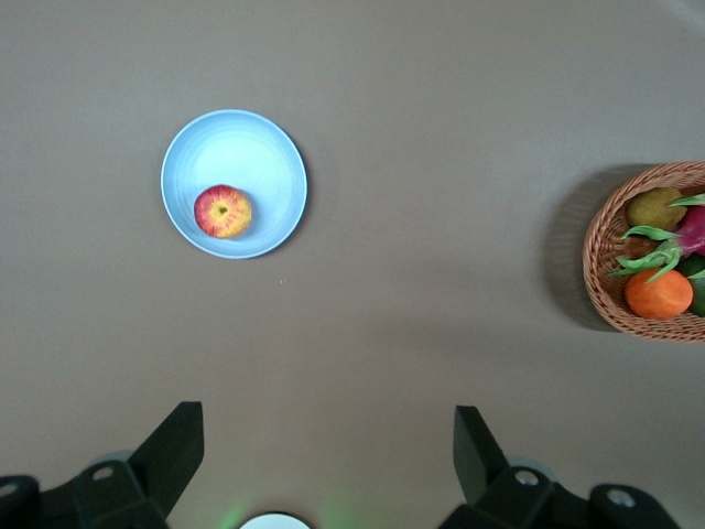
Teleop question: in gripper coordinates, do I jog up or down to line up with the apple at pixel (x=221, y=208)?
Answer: To aim directly at the apple at pixel (x=221, y=208), the end effector must shift, in its own frame, up.
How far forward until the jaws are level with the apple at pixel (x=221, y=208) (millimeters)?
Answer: Projected onto the approach axis, the distance from the fingertips to the apple at pixel (x=221, y=208) comes to 393 mm.
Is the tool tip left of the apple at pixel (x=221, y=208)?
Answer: no
